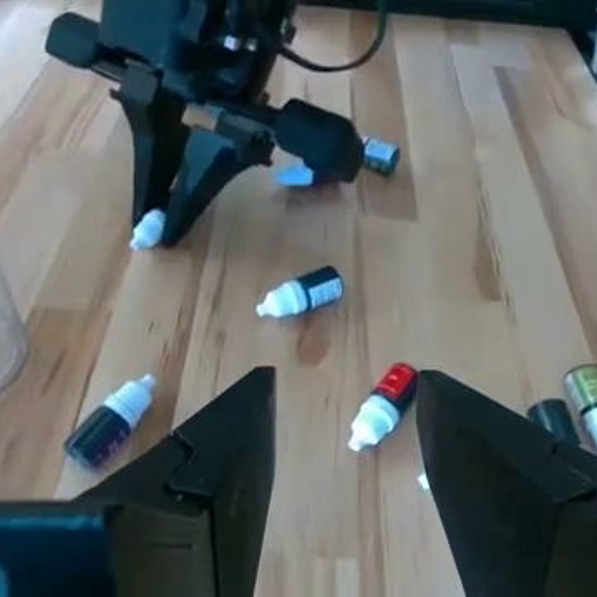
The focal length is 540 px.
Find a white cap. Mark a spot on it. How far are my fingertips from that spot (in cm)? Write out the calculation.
Where the fingertips would meet: at (357, 396), depth ≈ 11.0 cm
White cap: at (150, 226), depth ≈ 31.1 cm
Forward = object depth - fingertip depth = 31.1 - 11.0 = 20.1 cm
Right of the fingertips ≈ -10.1 cm
Down from the fingertips ≈ -6.3 cm
Straight-line distance = √(forward² + right² + down²) = √(20.1² + (-10.1)² + (-6.3)²) = 23.4 cm
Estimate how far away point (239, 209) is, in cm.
35.1
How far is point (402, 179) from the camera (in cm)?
38.1
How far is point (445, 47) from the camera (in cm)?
51.3
